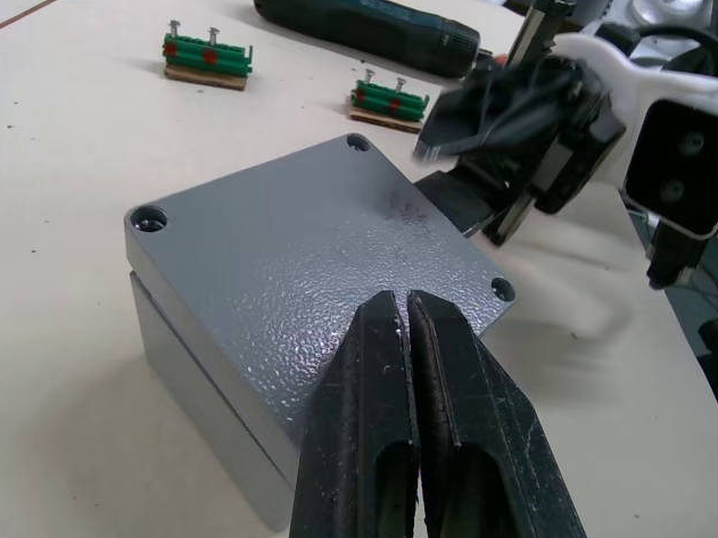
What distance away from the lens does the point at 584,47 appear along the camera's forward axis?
7.06 inches

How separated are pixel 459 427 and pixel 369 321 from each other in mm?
33

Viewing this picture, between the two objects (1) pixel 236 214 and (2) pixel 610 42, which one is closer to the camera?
(1) pixel 236 214

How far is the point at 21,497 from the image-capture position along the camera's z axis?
0.358 ft

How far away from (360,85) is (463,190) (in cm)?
13.2

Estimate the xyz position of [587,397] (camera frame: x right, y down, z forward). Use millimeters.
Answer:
(94, 53, 183)

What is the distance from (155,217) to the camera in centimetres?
10.5

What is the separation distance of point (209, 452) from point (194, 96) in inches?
7.41

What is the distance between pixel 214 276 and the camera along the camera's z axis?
0.321ft

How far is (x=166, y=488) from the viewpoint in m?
0.119

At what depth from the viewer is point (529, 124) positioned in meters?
0.149

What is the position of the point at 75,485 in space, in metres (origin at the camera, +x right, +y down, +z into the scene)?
(-0.073, 0.056, 0.114)

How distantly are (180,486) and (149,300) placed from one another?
0.174ft

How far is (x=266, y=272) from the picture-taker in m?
0.103

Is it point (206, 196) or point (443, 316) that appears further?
point (206, 196)

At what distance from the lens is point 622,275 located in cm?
25.1

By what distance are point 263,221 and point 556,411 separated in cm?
13.6

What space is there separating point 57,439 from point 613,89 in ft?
0.740

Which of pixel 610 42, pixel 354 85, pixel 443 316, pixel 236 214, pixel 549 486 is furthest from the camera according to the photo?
pixel 354 85

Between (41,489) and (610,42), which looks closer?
(41,489)

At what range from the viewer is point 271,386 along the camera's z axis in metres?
0.088

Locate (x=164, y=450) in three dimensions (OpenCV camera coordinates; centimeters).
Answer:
(-5.5, 5.1, 12.5)

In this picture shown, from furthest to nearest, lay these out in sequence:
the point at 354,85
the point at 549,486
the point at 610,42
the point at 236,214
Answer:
the point at 354,85 > the point at 610,42 > the point at 236,214 > the point at 549,486
